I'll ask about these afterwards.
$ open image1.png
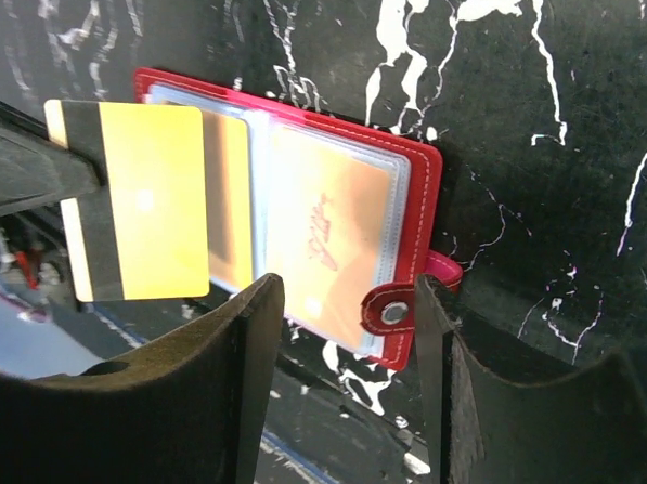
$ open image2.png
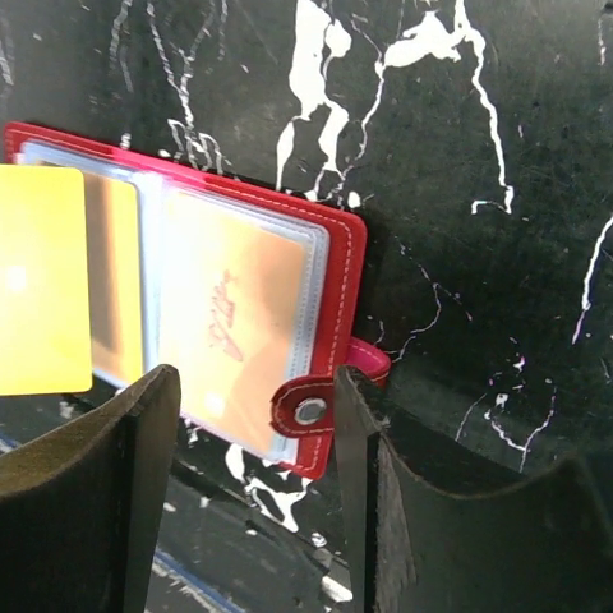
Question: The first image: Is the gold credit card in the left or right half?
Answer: left

